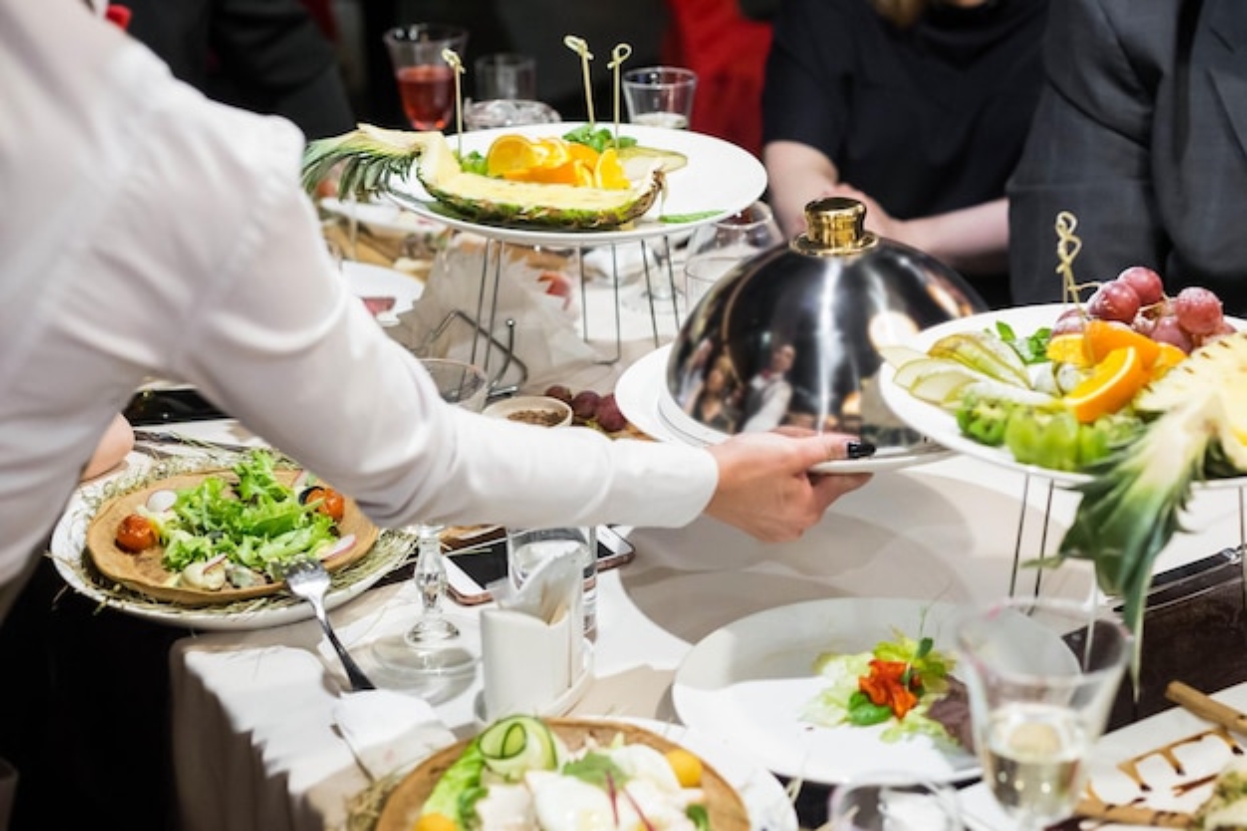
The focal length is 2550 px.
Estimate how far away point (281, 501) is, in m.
1.957
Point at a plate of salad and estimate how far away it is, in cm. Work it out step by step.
Position in the image: (198, 564)
Endpoints: (50, 545), (405, 545)
Size in the image = 405 - 50 = 355 px
Real size ≈ 26.5 cm
Depth = focal length × real size / size in the image = 2550 × 26.5 / 355 = 190.4 cm
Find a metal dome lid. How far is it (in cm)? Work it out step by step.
Position in the image: (807, 333)
Endpoints: (660, 413), (943, 266)
Size in the image = √((943 - 660)² + (413 - 266)²) = 319 px
Real size ≈ 23.5 cm
Depth = focal length × real size / size in the image = 2550 × 23.5 / 319 = 187.9 cm
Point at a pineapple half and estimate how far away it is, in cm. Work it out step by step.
Position in the image: (471, 188)
Endpoints: (307, 152), (642, 212)
Size in the image = √((642 - 307)² + (212 - 152)²) = 340 px
Real size ≈ 28.2 cm
Depth = focal length × real size / size in the image = 2550 × 28.2 / 340 = 211.5 cm
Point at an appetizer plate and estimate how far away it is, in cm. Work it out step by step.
Position in the image: (684, 196)
Endpoints: (393, 196), (763, 180)
Size in the image = √((763 - 393)² + (196 - 180)²) = 370 px
Real size ≈ 31.7 cm
Depth = focal length × real size / size in the image = 2550 × 31.7 / 370 = 218.5 cm
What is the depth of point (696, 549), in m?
1.959
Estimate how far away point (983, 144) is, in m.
2.954
